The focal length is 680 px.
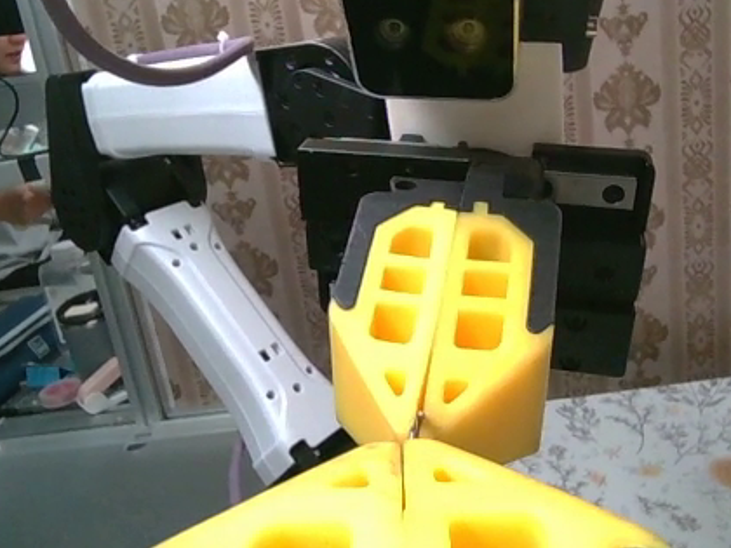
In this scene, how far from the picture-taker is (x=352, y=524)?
72mm

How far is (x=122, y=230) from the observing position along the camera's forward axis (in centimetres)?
46.0

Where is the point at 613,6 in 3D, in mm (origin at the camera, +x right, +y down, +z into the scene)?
(246, -265, 641)

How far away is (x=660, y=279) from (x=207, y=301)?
0.518m

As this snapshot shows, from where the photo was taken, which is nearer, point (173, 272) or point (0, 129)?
point (173, 272)

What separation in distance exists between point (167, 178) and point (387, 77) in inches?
12.80

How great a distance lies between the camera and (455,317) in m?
0.151

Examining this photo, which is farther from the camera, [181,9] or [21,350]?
[21,350]

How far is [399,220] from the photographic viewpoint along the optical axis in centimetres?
17.0

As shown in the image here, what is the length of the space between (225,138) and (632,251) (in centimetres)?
23.5

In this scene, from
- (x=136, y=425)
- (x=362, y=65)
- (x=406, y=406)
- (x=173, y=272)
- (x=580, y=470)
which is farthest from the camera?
(x=136, y=425)

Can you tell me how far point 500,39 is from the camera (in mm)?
155

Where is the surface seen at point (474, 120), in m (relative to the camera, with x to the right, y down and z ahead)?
(0.032, -0.045, 0.194)

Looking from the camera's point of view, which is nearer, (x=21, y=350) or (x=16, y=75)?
(x=16, y=75)

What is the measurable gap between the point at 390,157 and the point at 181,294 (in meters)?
0.297

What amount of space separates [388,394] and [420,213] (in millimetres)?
50

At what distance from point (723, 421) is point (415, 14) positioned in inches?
24.05

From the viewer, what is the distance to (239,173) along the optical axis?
2.357ft

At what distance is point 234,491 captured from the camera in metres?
0.412

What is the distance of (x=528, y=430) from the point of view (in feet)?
0.501

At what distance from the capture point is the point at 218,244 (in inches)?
18.85

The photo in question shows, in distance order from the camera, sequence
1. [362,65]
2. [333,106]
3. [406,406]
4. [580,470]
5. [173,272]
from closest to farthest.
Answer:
[406,406], [362,65], [333,106], [173,272], [580,470]

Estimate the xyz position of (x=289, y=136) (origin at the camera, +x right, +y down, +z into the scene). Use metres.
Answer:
(-0.036, -0.065, 0.318)
